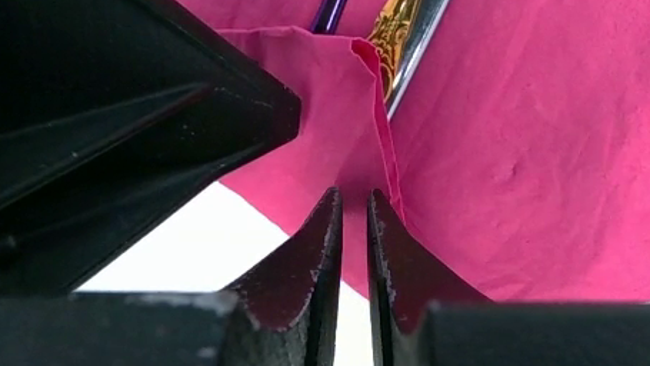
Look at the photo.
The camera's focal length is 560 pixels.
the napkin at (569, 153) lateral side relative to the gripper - right
